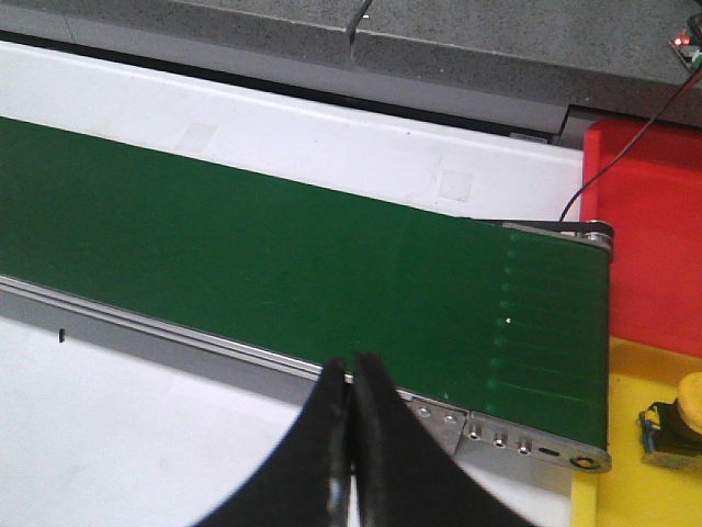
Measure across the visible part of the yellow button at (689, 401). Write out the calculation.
True size ≈ 3.0 cm
Opposite edges: (689, 374), (689, 426)
Apparent size = 426 - 374 = 52 px
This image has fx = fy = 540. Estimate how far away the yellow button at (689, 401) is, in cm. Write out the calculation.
Depth = focal length · true size / apparent size = 540 · 3.0 / 52 = 31.2 cm
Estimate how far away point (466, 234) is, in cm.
39.7
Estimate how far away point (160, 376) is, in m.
0.406
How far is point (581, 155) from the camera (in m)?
0.559
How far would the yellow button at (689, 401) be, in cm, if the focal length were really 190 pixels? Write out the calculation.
Depth = focal length · true size / apparent size = 190 · 3.0 / 52 = 11.0 cm
